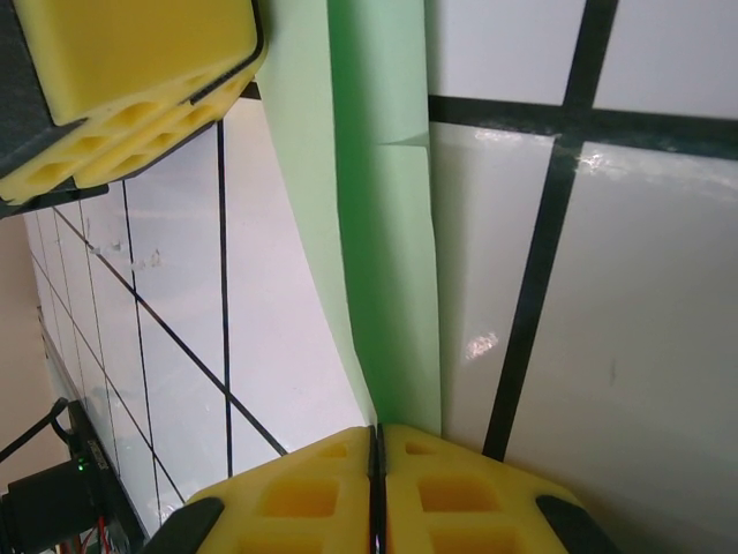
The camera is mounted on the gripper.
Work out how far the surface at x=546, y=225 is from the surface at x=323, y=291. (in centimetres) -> 5.5cm or so.
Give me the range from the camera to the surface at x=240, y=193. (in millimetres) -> That's 127mm.
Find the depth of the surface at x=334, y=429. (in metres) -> Around 0.114m.
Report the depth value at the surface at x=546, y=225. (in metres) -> The depth is 0.063m.
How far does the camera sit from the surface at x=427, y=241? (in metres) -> Its depth is about 0.077m.
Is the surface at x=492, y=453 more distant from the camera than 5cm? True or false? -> True
